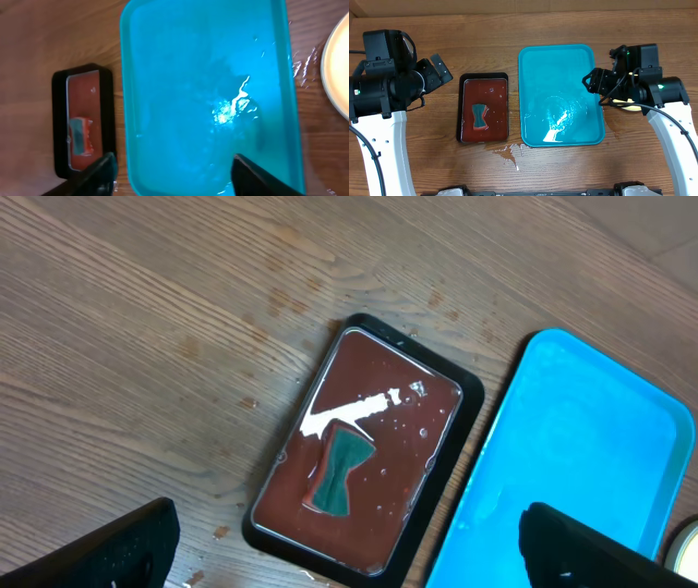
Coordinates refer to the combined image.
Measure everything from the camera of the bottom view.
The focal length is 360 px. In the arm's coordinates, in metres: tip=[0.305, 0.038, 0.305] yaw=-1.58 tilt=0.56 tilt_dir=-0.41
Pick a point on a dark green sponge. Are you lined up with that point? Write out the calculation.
Dark green sponge: at (340, 474)
Going straight down, the gripper lands at: (285, 436)
Offset right in the image ≈ 0.064 m
Offset up in the image ≈ -0.044 m
Image right, in the arm's axes = (cos(yaw), sin(yaw)) = (cos(-1.58), sin(-1.58)) = (-0.009, -1.000)
Image up, in the arm's axes = (-sin(yaw), cos(yaw)) = (1.000, -0.009)
Move = offset right × image right + offset up × image up = 0.064 × (-0.009, -1.000) + (-0.044) × (1.000, -0.009) = (-0.045, -0.064) m
Target = tip + move = (0.305, 0.038) + (-0.045, -0.064) = (0.260, -0.026) m
Distance to move = √((-0.045)² + (-0.064)²) = 0.078 m
Lined up (within 0.02 m)? 0.078 ≥ 0.02, so no
